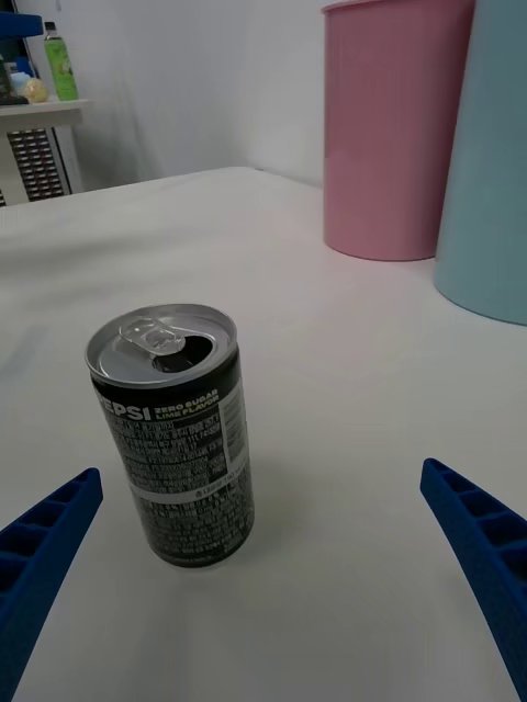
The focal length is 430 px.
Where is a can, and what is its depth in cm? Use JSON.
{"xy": [172, 398], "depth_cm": 13.2}
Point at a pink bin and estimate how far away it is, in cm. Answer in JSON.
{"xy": [394, 89], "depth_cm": 36.7}
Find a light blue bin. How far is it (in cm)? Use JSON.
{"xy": [482, 252], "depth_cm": 33.4}
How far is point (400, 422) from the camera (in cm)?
25.6
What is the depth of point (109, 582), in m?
0.18
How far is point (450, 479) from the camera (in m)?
0.13
